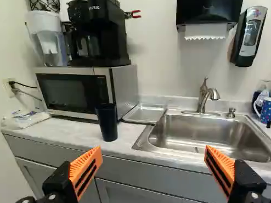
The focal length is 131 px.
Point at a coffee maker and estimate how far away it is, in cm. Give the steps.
Location: (100, 32)
Edge pixels: (66, 31), (124, 24)
Span in pixels = √((124 - 66)² + (31 - 24)²) = 58 px
Actual span ≈ 33.5 cm
Depth = focal length × actual span / span in pixels = 131 × 33.5 / 58 = 75.7 cm
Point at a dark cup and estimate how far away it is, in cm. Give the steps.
Location: (107, 123)
Edge pixels: (105, 103), (108, 141)
Span in pixels = √((108 - 105)² + (141 - 103)²) = 38 px
Actual span ≈ 17.6 cm
Depth = focal length × actual span / span in pixels = 131 × 17.6 / 38 = 60.7 cm
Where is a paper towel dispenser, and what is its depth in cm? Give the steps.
Location: (210, 4)
Edge pixels: (177, 4), (242, 4)
Span in pixels = 242 - 177 = 65 px
Actual span ≈ 28.9 cm
Depth = focal length × actual span / span in pixels = 131 × 28.9 / 65 = 58.2 cm
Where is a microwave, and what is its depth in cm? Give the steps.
Location: (75, 91)
Edge pixels: (86, 68), (87, 118)
Span in pixels = √((87 - 86)² + (118 - 68)²) = 50 px
Actual span ≈ 29.0 cm
Depth = focal length × actual span / span in pixels = 131 × 29.0 / 50 = 76.0 cm
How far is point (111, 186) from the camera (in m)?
0.661
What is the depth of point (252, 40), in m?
0.709
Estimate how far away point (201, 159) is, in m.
0.509
